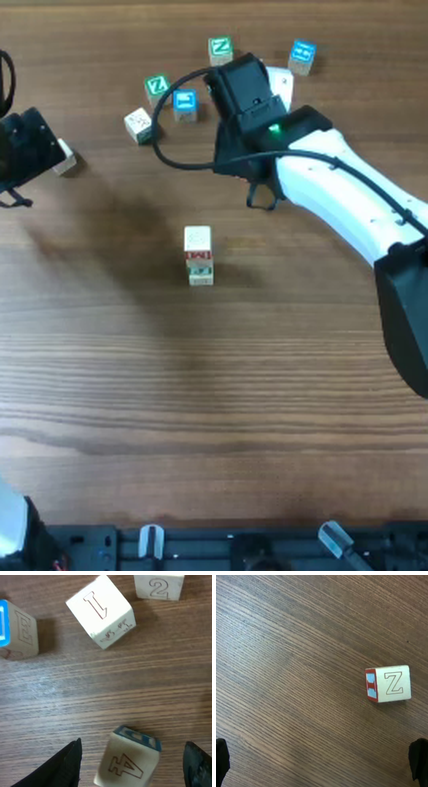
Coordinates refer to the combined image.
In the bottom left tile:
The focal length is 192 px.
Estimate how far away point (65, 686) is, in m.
0.14
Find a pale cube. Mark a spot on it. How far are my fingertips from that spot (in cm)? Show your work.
Where the fingertips would meet: pixel (132, 750), depth ≈ 9.5 cm
Pale cube: pixel (100, 611), depth ≈ 11.5 cm
Ahead = object depth - fingertip depth = 11.5 - 9.5 = 2.0 cm
Right of the fingertips ≈ -1.9 cm
Down from the fingertips ≈ -7.6 cm
Distance = √(ahead² + right² + down²) = √(2.0² + (-1.9)² + (-7.6)²) = 8.1 cm
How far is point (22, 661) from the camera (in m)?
0.15
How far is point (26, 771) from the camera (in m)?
0.14
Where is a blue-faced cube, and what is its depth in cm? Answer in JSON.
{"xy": [1, 629], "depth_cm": 12.1}
